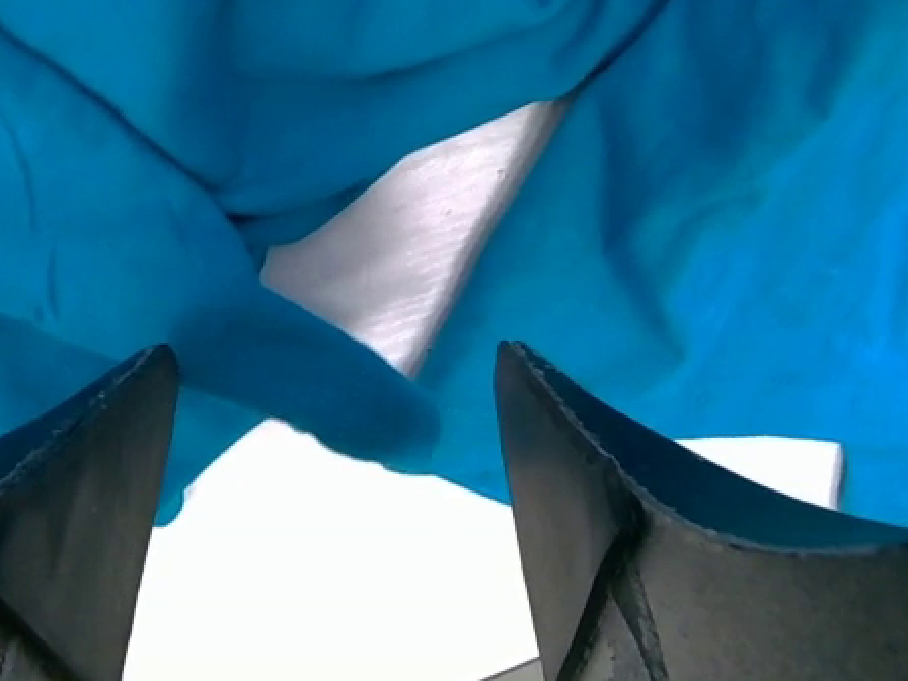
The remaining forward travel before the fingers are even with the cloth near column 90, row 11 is 3.7 cm.
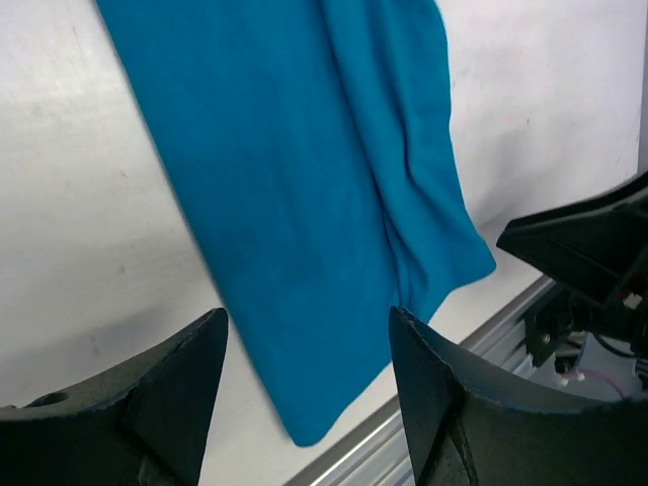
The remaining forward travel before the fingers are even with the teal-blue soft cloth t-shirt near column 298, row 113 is 10.9 cm.
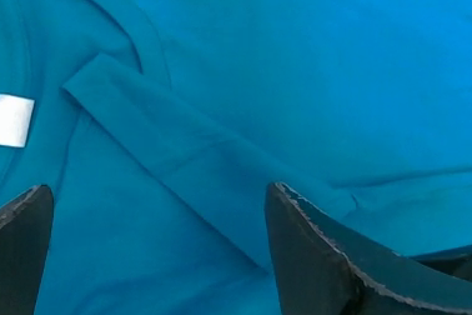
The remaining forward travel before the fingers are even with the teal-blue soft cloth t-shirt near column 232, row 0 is 16.9 cm.
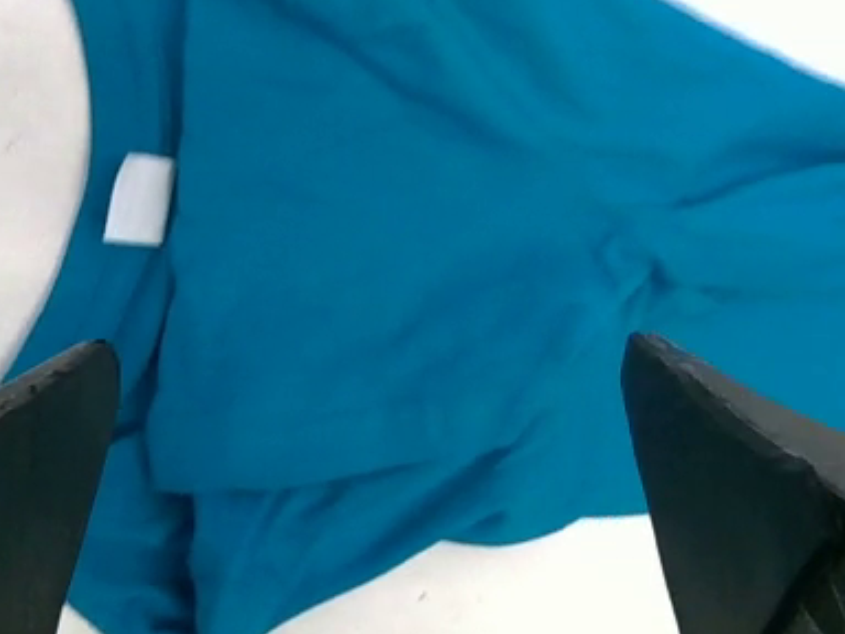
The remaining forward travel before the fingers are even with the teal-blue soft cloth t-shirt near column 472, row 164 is 13.3 cm.
